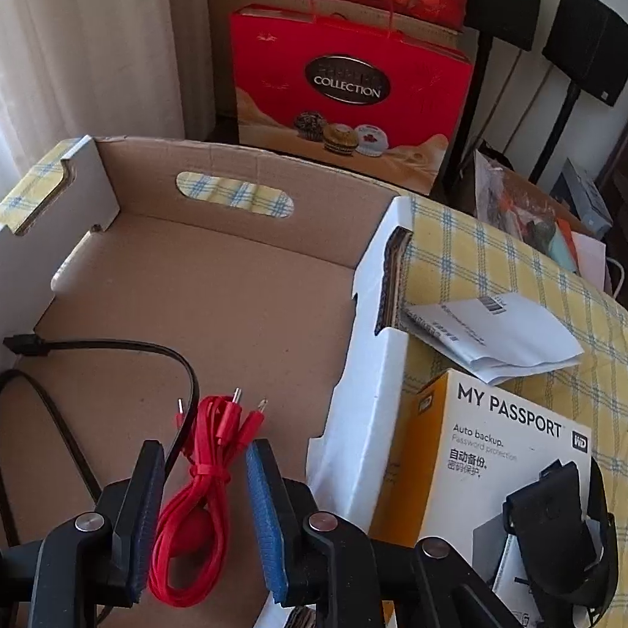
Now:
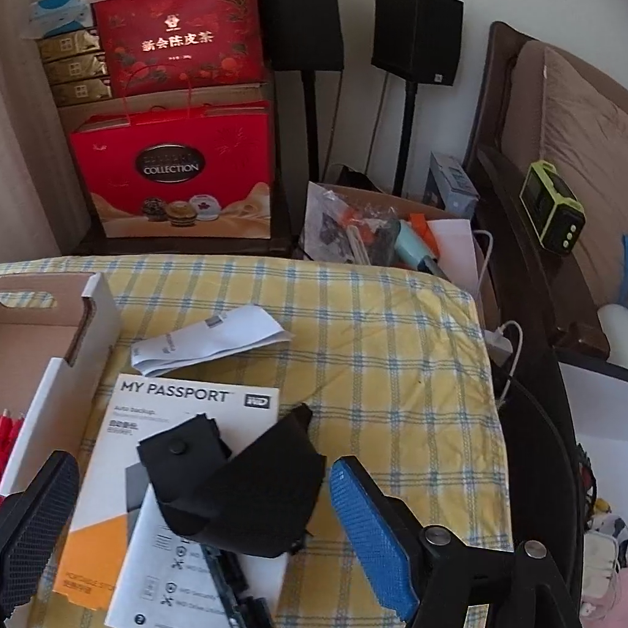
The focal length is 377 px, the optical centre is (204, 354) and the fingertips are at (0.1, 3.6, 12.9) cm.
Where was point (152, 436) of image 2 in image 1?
[522, 488]
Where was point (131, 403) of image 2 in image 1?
[474, 422]
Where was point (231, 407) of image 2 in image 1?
[564, 447]
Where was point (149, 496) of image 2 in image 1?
[504, 570]
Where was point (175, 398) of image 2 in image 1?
[519, 424]
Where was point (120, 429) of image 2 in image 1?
[465, 465]
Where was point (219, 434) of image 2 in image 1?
[578, 493]
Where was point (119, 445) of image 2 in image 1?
[464, 492]
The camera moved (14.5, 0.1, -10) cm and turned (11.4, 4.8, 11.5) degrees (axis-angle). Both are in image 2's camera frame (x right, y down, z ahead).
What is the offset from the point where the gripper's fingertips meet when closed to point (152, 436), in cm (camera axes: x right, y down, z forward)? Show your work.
Match in image 1: (522, 488)
Lens distortion: too large to triangulate
Depth ~ 19.5 cm
Right of the camera = (x - centre x) * depth / focal length = (152 - 204) * 19.5 / 377 = -2.7 cm
Down from the camera = (y - centre y) * depth / focal length = (436 - 354) * 19.5 / 377 = 4.2 cm
Offset = (right, down, depth) - fingertips = (-2.7, 4.2, 19.5) - (0.1, 3.6, 12.9) = (-2.8, 0.6, 6.6) cm
Between the fingers? no
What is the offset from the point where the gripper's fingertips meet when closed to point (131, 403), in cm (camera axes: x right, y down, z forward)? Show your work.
Match in image 1: (474, 422)
Lens distortion: too large to triangulate
Depth ~ 22.2 cm
Right of the camera = (x - centre x) * depth / focal length = (131 - 204) * 22.2 / 377 = -4.3 cm
Down from the camera = (y - centre y) * depth / focal length = (403 - 354) * 22.2 / 377 = 2.9 cm
Offset = (right, down, depth) - fingertips = (-4.3, 2.9, 22.2) - (0.1, 3.6, 12.9) = (-4.4, -0.7, 9.3) cm
Between the fingers? no
